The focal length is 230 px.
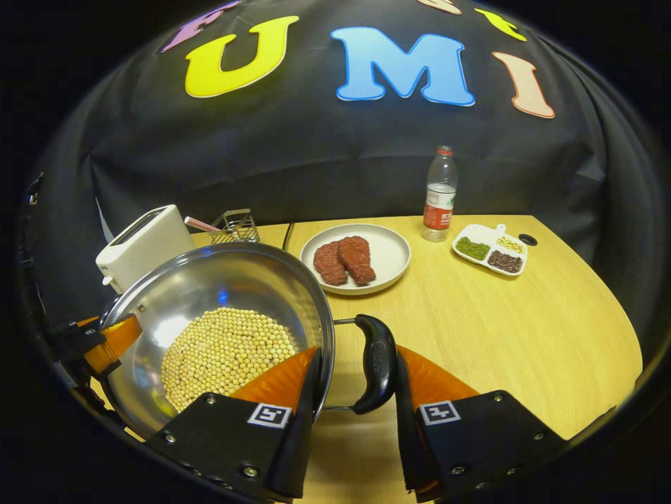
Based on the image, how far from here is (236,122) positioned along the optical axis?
16.86 inches

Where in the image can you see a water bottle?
(439, 192)

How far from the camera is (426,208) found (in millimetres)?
441

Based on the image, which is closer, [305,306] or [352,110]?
[305,306]

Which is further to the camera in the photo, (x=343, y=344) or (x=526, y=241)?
(x=526, y=241)

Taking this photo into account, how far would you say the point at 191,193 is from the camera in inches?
20.77

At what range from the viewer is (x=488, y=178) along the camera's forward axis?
0.466 metres

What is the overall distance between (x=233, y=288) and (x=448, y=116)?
1.928 feet

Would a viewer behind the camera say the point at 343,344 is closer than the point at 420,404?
No

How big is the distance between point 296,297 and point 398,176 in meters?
0.447

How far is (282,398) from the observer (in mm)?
75

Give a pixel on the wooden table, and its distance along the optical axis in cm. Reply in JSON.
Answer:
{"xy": [530, 329], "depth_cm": 22.5}

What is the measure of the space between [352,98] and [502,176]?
1.476ft

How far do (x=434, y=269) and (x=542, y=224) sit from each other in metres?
0.459

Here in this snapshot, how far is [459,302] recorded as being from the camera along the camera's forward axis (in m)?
0.307

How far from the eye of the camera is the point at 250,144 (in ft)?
1.545

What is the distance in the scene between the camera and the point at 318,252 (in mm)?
427

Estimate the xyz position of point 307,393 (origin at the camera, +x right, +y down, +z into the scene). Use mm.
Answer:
(-14, 72, 81)

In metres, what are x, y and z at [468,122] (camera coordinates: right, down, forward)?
(0.319, -0.366, 0.392)
